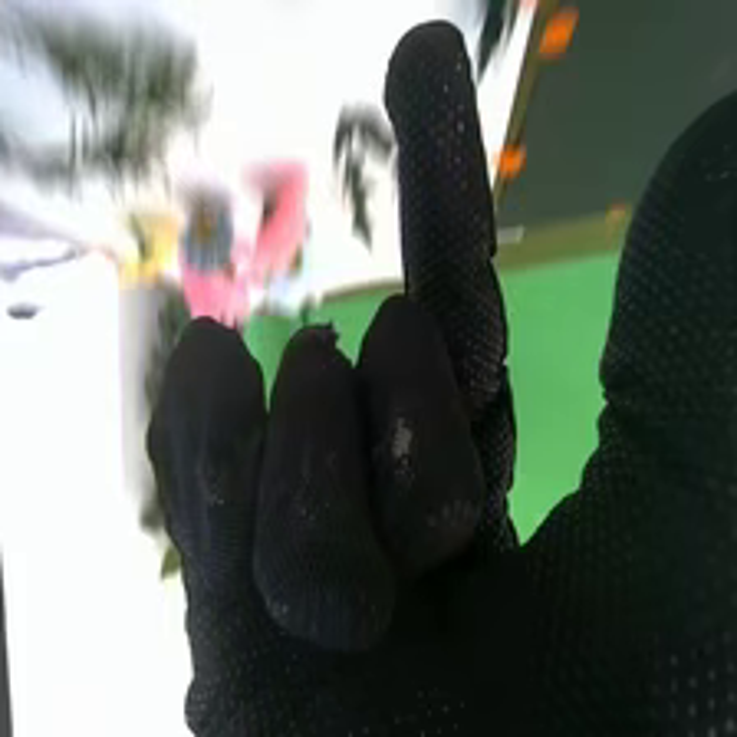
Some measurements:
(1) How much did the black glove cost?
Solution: Can't tell from the photo
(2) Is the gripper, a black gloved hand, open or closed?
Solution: It is partly open, with the index finger and thumb apart and the other three fingers curled in.
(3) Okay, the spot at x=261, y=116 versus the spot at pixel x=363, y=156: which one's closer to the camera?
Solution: The spot at x=261, y=116.
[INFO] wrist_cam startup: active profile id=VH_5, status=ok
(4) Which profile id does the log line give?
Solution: VH_5
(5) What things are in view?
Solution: Black gloved hand, blurry colourful flowers, green surface, dark panel with orange spots
